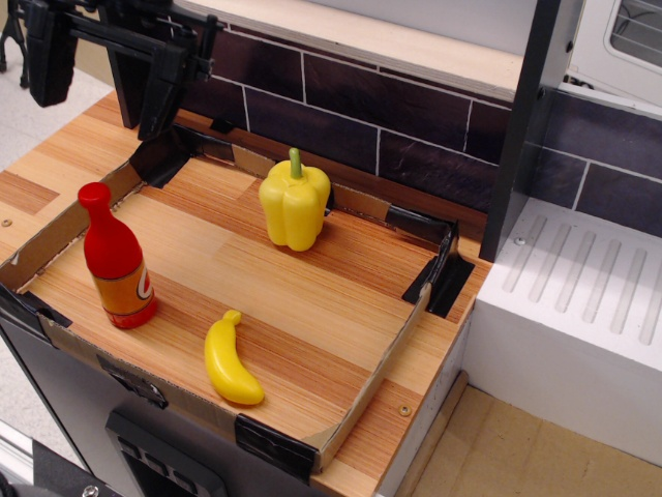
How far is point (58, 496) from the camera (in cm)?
25.3
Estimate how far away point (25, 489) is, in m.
0.255
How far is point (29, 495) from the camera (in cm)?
25.4
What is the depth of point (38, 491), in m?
0.255
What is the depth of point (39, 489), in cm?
25.5
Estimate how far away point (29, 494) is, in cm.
25.4
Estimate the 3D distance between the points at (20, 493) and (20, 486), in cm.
0.3
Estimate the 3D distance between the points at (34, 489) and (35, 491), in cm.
0.1
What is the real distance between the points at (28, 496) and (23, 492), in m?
0.003
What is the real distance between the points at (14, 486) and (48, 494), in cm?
1.5
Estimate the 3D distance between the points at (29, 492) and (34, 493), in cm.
0.2
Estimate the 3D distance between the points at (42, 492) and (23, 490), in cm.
0.8
